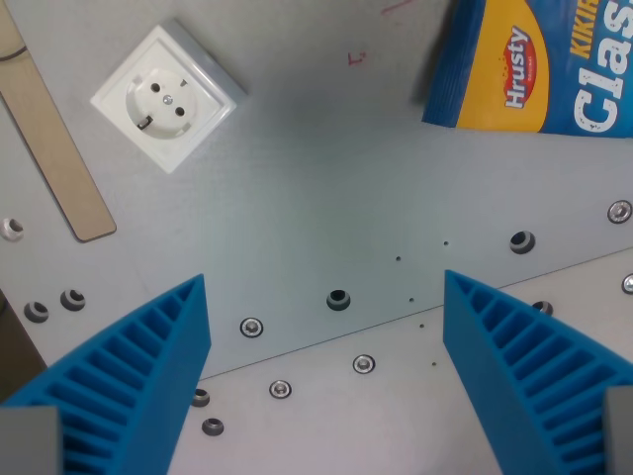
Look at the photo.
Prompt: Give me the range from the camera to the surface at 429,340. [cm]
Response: 40.0 centimeters

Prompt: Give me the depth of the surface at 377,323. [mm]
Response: 393 millimeters

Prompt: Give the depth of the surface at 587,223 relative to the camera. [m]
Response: 0.366 meters

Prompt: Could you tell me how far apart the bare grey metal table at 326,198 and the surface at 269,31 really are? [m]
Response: 0.099 meters

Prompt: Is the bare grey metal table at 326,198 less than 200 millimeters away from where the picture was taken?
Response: no

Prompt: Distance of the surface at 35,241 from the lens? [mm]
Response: 363 millimeters

